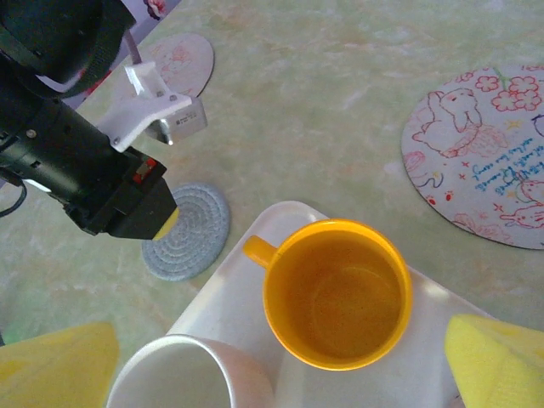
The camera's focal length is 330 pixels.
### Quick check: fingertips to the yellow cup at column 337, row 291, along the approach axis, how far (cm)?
14.3 cm ahead.

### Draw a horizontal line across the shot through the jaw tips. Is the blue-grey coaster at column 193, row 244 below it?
No.

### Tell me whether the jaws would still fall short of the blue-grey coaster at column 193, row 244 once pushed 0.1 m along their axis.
yes

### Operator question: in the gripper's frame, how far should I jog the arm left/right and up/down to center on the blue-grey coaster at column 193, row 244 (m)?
Move 0.085 m to the left and 0.107 m down.

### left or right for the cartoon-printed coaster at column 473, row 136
Confirmed: right.

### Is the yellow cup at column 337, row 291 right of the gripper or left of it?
Right for the yellow cup at column 337, row 291.

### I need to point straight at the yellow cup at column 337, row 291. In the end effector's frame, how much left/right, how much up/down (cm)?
In the gripper's own frame, pointing the fingers straight at the yellow cup at column 337, row 291 calls for a shift of 4.9 cm to the right and 10.3 cm down.

